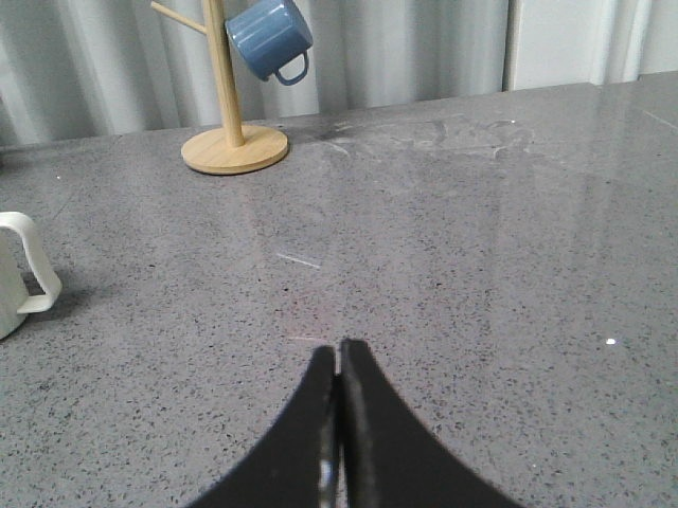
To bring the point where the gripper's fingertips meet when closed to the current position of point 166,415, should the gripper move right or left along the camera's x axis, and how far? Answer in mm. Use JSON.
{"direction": "left", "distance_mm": 100}

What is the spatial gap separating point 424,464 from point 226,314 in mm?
319

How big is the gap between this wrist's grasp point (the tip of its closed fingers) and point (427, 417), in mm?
187

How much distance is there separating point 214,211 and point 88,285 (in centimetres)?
13.8

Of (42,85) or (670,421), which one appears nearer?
(670,421)

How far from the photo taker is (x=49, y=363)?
34.6 centimetres

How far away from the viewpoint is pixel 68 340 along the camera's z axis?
1.198ft

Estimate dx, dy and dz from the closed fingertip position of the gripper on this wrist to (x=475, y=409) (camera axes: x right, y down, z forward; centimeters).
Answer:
(7.4, 6.0, 17.1)

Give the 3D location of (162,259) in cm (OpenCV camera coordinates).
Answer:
(-14.7, 1.5, 44.5)

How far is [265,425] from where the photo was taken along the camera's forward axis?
28.9cm

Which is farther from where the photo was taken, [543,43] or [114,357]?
[543,43]

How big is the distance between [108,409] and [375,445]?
28.1 centimetres

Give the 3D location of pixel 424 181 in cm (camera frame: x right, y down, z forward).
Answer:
(9.0, -6.2, 53.3)

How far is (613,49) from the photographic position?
0.732 m

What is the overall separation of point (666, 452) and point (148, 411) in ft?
0.902

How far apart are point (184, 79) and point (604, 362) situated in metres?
0.621

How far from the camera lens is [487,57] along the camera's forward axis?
752 millimetres

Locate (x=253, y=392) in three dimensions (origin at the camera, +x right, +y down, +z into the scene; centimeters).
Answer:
(-4.9, 8.9, 31.1)

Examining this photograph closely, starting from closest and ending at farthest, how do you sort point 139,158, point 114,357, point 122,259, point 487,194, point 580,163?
point 114,357, point 122,259, point 487,194, point 580,163, point 139,158

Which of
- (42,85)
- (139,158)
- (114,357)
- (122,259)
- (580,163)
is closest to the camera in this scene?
(114,357)

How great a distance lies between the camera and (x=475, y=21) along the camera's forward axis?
2.382 ft

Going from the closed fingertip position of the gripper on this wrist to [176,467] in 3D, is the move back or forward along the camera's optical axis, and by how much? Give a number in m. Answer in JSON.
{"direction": "forward", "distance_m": 0.155}

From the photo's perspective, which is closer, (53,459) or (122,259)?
(53,459)

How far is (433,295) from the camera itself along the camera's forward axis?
0.374m

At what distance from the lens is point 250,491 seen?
0.209 feet

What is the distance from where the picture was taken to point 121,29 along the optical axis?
672 millimetres

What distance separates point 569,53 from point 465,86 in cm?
14.5
